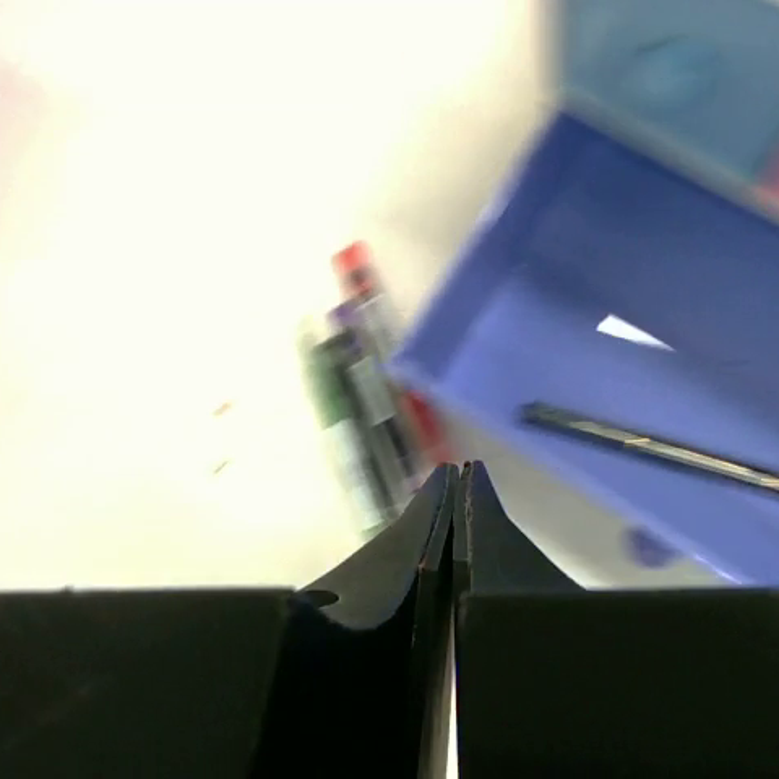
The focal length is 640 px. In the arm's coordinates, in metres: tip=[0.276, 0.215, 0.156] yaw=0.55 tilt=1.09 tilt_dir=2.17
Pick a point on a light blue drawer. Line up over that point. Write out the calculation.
Light blue drawer: pixel (714, 77)
Where the gripper would land: (505, 502)
Error right in the image ≈ 0.068 m
Error up in the image ≈ 0.105 m
Image right, in the arm's axes = (cos(yaw), sin(yaw)) = (cos(0.55), sin(0.55)) = (0.853, 0.523)
Image up, in the arm's axes = (-sin(yaw), cos(yaw)) = (-0.523, 0.853)
Move = error right · image right + error up · image up = 0.068 · (0.853, 0.523) + 0.105 · (-0.523, 0.853) = (0.003, 0.125) m
Target = tip + move = (0.276, 0.215) + (0.003, 0.125) = (0.279, 0.340) m
Length of the move = √(0.003² + 0.125²) = 0.125 m
Lined up already (within 0.02 m)? 0.125 ≥ 0.02, so no
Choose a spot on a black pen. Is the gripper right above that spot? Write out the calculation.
Black pen: pixel (641, 445)
Where the gripper would land: (505, 502)
Error right in the image ≈ 0.059 m
Error up in the image ≈ 0.022 m
Image right, in the arm's axes = (cos(yaw), sin(yaw)) = (cos(0.55), sin(0.55)) = (0.853, 0.523)
Image up, in the arm's axes = (-sin(yaw), cos(yaw)) = (-0.523, 0.853)
Move = error right · image right + error up · image up = 0.059 · (0.853, 0.523) + 0.022 · (-0.523, 0.853) = (0.039, 0.050) m
Target = tip + move = (0.276, 0.215) + (0.039, 0.050) = (0.315, 0.265) m
Length of the move = √(0.039² + 0.050²) = 0.063 m
Lined up (within 0.02 m)? 0.063 ≥ 0.02, so no
